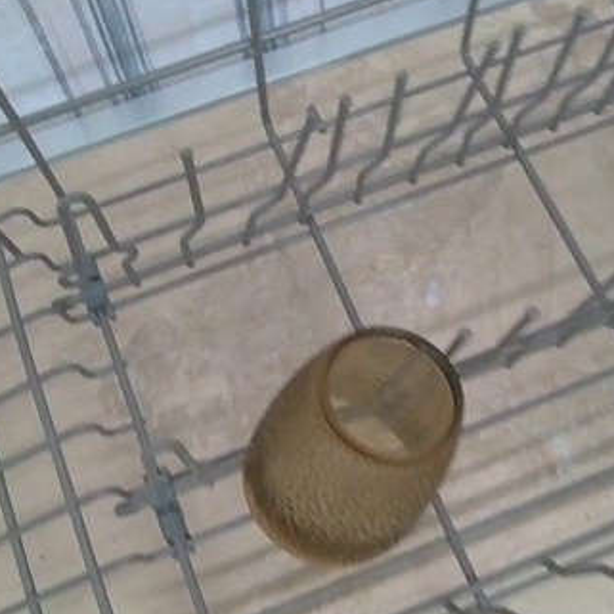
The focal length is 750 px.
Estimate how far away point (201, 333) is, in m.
0.386
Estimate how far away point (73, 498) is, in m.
0.285
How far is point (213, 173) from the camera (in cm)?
41.7
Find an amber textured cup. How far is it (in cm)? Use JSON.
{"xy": [354, 446], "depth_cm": 22.7}
